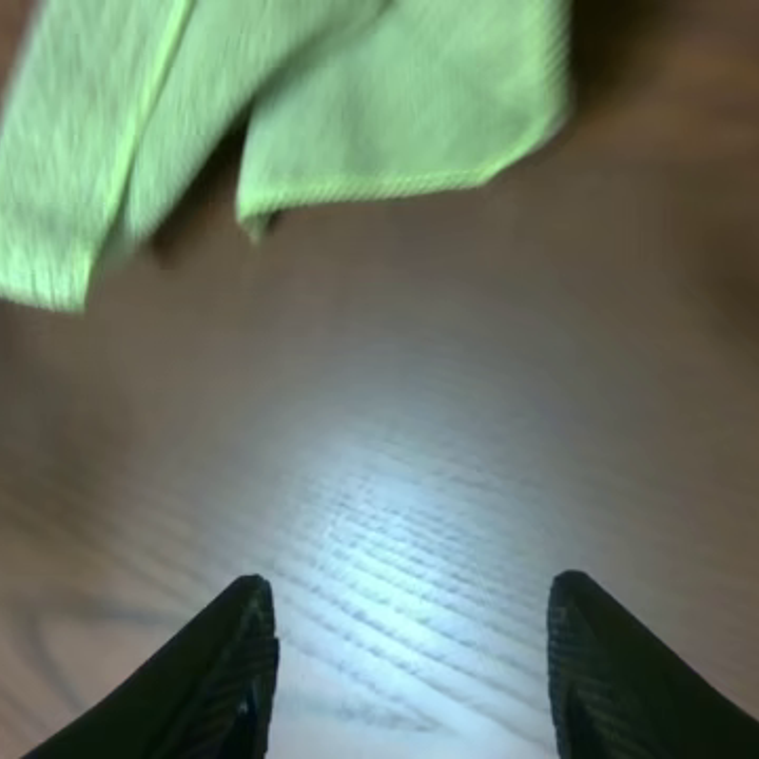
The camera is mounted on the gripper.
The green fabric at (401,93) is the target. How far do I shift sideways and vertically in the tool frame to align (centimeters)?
It's 0.1 cm left and 6.4 cm up.
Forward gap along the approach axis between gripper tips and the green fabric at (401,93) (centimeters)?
Close to 14.1 cm.
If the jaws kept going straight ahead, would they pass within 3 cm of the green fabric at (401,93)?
no
